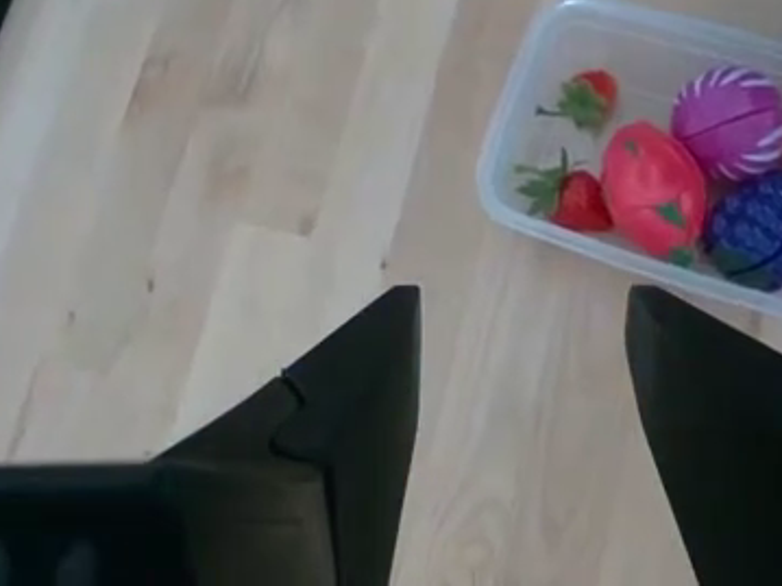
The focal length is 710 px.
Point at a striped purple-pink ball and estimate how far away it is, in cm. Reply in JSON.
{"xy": [732, 120], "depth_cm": 32.2}
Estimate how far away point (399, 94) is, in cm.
40.5
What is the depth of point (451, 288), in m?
0.37
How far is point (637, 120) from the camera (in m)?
0.38
